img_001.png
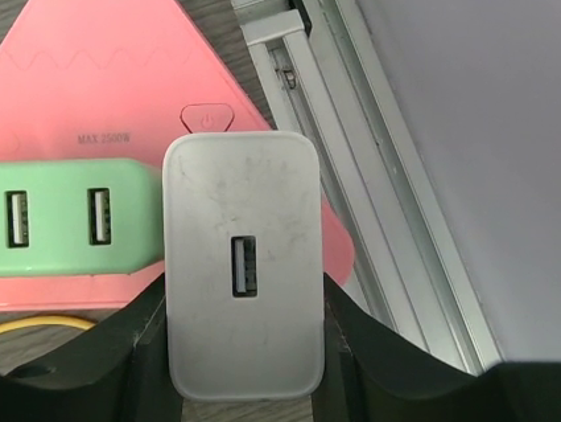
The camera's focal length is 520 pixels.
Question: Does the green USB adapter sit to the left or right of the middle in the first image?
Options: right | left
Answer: left

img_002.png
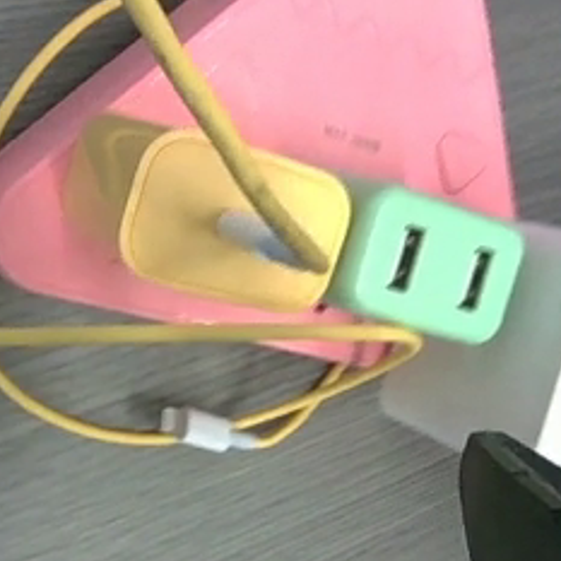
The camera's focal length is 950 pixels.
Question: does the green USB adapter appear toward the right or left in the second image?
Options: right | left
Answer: right

